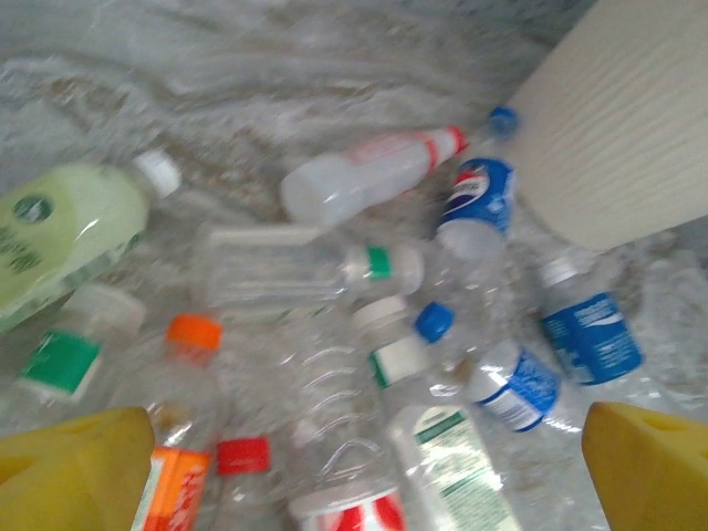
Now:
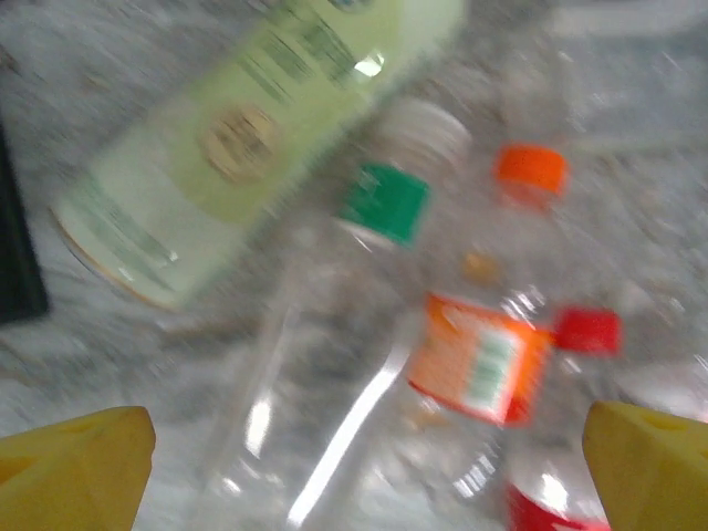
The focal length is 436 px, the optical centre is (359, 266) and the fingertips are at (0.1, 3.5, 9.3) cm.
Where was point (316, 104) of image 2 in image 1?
[4, 288]
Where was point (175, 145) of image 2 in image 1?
out of view
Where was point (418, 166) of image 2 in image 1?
[95, 331]
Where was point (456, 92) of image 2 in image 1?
[152, 280]
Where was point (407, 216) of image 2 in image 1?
[79, 371]
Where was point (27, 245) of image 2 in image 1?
out of view
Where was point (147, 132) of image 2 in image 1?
out of view
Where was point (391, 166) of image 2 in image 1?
[68, 332]
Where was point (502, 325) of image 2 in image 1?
[156, 454]
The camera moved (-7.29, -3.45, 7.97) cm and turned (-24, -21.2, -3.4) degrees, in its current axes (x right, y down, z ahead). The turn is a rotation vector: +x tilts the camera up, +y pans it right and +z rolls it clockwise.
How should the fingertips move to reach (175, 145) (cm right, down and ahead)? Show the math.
Match in image 1: out of view, so can't triangulate
Depth by eye ~ 15.5 cm
Right of the camera = (x - centre x) * depth / focal length = (175 - 359) * 15.5 / 436 = -6.5 cm
Down from the camera = (y - centre y) * depth / focal length = (145 - 266) * 15.5 / 436 = -4.3 cm
From the fingertips = (right, down, depth) - fingertips = (-6.5, -4.3, 15.5) - (0.1, 3.5, 9.3) = (-6.6, -7.8, 6.2) cm
Between the fingers? no
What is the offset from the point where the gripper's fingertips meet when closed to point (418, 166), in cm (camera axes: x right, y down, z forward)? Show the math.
Match in image 1: (95, 331)
Lens distortion: small
Without the rotation = (95, 331) rotated by (24, 21.2, 3.4) degrees = (281, 137)
Disparity in x = 281 - 418 = -137 px
Pixels from centre = 281 - 359 = -78 px
Depth = (focal length * move right - pixels from centre * move ahead) / disparity = (436 * (-7.29) - (-78) * 7.97) / (-137) = (-3178.44 - (-621.66)) / (-137) = -2556.78 / (-137) = 18.7 cm
Right of the camera = (x - centre x) * depth / focal length = (418 - 359) * 18.7 / 436 = 2.5 cm
Down from the camera = (y - centre y) * depth / focal length = (166 - 266) * 18.7 / 436 = -4.3 cm
From the fingertips = (right, down, depth) - fingertips = (2.5, -4.3, 18.7) - (0.1, 3.5, 9.3) = (2.4, -7.8, 9.4) cm
Between the fingers? no
